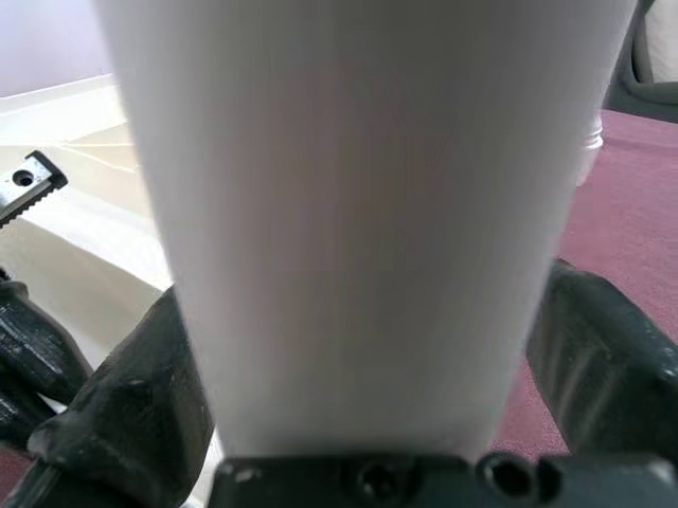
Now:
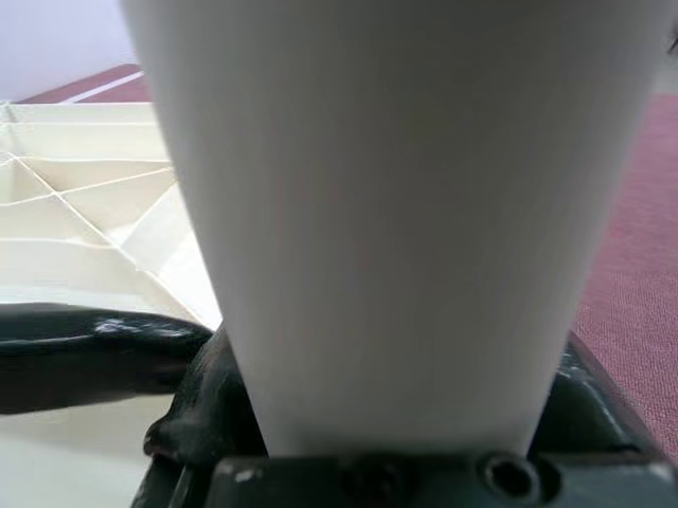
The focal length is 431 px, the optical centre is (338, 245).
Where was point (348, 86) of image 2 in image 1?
out of view
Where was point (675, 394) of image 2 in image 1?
out of view
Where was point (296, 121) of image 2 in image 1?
out of view
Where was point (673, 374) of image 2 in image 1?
out of view
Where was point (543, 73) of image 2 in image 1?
out of view
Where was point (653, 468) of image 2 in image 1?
on the gripper
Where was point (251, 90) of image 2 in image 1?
out of view
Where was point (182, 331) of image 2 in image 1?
on the gripper
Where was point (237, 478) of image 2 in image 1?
on the gripper
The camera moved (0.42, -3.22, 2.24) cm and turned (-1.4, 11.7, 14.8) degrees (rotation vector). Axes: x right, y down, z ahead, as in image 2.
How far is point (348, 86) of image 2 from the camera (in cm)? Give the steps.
Match in image 1: out of view, so can't triangulate
Depth by eye: about 4.3 cm
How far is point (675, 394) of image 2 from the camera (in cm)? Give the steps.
Match in image 1: out of view, so can't triangulate
Depth by eye: about 16.6 cm
